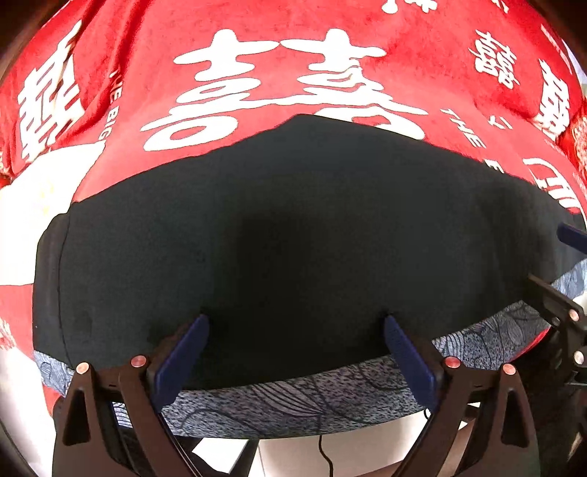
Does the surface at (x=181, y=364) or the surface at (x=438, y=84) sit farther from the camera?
the surface at (x=438, y=84)
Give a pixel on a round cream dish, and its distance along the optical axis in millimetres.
no round cream dish visible
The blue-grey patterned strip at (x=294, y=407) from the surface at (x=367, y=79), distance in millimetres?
407 mm
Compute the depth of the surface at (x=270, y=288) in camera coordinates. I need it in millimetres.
115 mm
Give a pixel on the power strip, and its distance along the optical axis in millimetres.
not found
